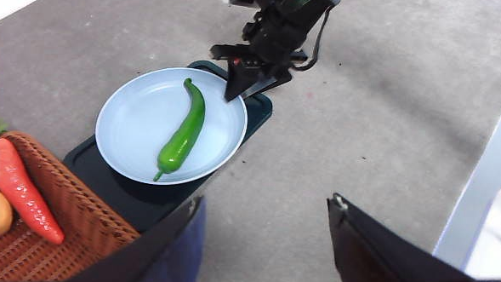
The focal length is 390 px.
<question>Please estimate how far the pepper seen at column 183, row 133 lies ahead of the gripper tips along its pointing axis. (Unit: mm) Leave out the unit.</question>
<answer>373</answer>
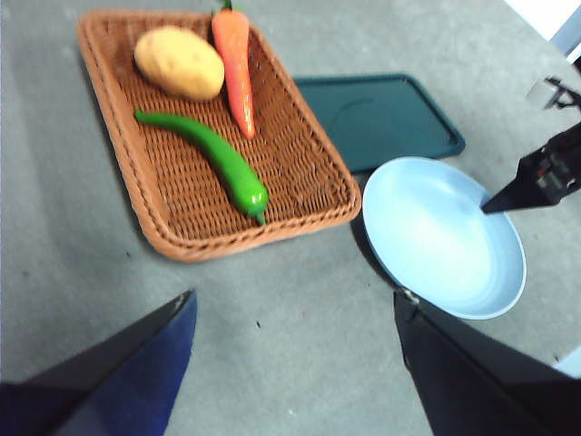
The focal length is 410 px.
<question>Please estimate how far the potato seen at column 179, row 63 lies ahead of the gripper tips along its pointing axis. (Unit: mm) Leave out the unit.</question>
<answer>315</answer>
